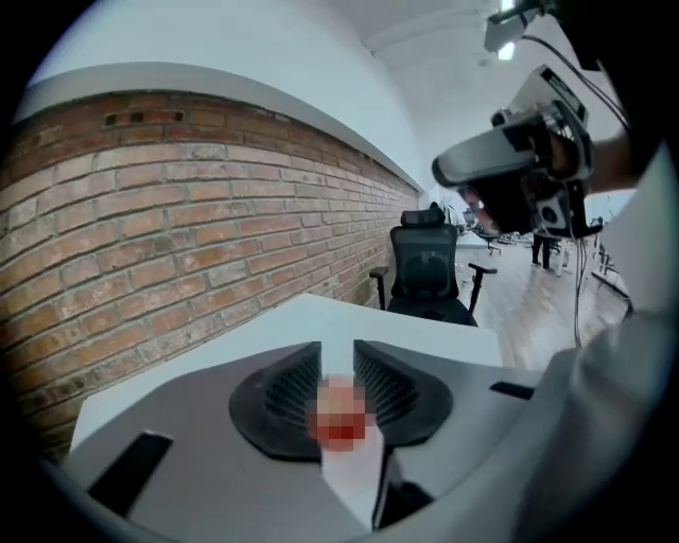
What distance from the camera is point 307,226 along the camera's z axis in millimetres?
599

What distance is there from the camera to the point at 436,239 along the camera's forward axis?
1.059m

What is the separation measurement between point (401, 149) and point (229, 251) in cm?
155.5

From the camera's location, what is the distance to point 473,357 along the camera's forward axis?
210 millimetres

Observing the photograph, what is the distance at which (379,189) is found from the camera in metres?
1.134

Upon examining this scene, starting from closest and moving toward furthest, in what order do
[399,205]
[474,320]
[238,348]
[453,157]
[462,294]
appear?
[453,157] < [238,348] < [474,320] < [399,205] < [462,294]

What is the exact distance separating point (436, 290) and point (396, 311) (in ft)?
1.172

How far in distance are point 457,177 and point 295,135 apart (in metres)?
0.670

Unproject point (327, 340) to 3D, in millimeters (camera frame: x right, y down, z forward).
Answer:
(-26, 157, 335)

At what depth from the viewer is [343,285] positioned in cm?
81.4

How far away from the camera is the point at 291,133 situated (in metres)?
0.485

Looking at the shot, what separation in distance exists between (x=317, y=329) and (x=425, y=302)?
868 millimetres

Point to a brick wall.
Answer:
[159,245]

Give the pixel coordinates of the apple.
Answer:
(341, 415)

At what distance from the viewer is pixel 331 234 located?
28.23 inches

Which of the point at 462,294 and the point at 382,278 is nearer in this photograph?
the point at 382,278

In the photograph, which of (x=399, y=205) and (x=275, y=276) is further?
(x=399, y=205)

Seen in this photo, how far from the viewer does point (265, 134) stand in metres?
0.410

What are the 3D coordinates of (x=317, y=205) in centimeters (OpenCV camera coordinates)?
(-8.9, -27.2, 63.7)
